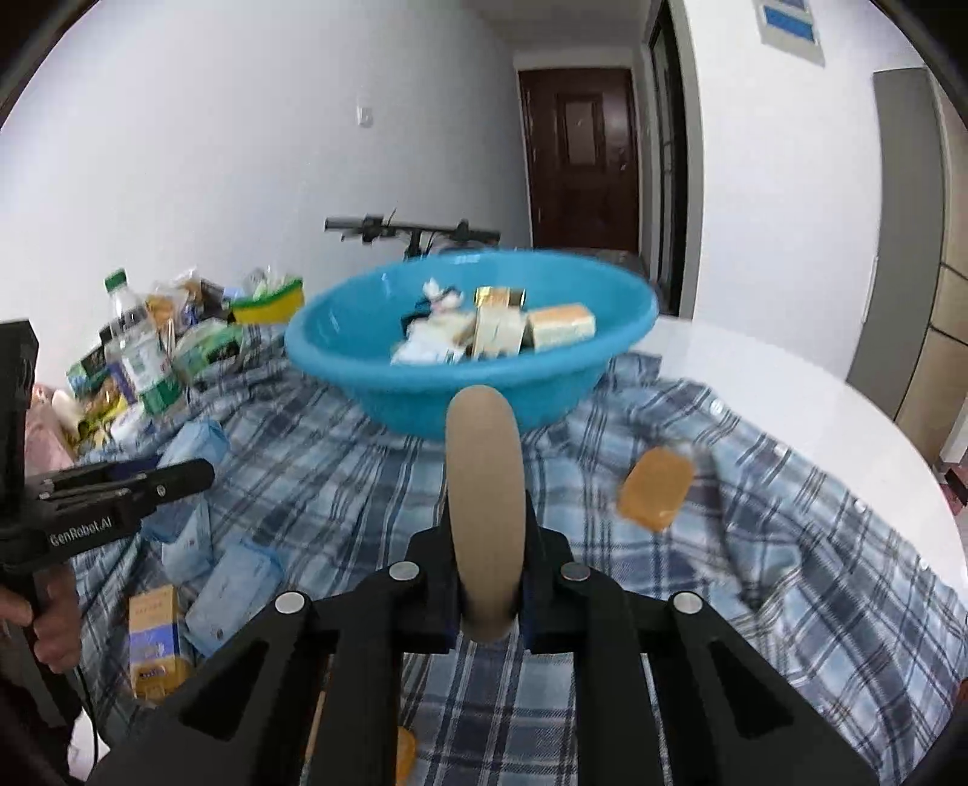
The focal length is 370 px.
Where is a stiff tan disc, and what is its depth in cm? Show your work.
Pixel: (484, 490)
Opposite edges: (449, 516), (526, 509)
Span in the image = √((526 − 449)² + (516 − 509)²) = 77 px
True span ≈ 1.7 cm
Distance = focal length × true span ÷ span in the image = 370 × 1.7 ÷ 77 = 8.2 cm
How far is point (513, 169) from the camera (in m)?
3.038
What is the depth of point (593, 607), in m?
0.063
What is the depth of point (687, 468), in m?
0.231
